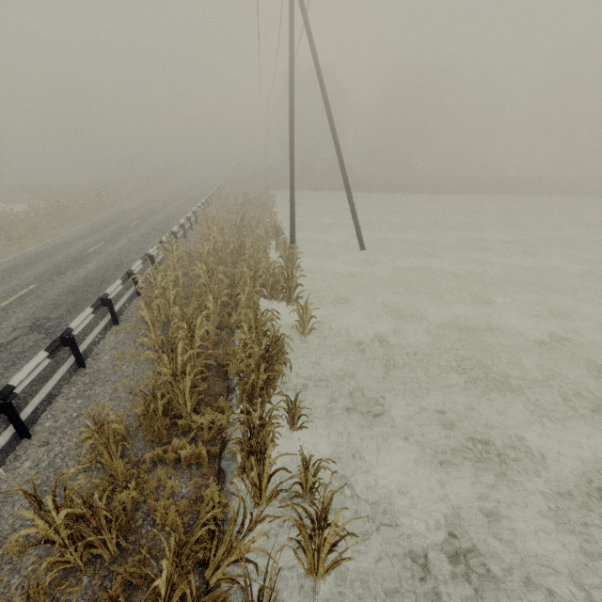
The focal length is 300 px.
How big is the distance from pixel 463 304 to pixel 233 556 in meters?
10.9

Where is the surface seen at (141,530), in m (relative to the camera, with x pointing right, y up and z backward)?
(-2.19, -3.16, -4.14)

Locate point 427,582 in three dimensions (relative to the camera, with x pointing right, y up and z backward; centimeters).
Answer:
(169, -377, -403)

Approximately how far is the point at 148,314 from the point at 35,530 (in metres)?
4.86

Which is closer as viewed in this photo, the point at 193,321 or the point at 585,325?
the point at 193,321

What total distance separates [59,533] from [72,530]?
8.5 inches

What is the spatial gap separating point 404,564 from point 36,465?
600 centimetres

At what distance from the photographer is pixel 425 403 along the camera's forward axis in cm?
690

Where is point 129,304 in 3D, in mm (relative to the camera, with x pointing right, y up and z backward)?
(-5788, -111, -10148)

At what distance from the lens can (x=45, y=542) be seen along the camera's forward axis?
3305mm

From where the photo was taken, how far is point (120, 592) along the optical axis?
3.45 m

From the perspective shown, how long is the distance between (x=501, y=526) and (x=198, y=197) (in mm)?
34214

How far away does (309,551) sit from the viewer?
3.61 metres

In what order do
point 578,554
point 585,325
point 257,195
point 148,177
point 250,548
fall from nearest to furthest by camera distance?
point 250,548
point 578,554
point 585,325
point 257,195
point 148,177

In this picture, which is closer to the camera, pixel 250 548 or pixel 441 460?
pixel 250 548

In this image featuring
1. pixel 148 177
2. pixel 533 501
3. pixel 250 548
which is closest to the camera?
pixel 250 548

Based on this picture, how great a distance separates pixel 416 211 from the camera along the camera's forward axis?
28641 mm

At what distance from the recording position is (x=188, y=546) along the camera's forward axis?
3.11 metres

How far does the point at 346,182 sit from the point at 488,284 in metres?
7.91

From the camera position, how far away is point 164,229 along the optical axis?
1919 cm

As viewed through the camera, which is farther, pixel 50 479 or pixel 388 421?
pixel 388 421
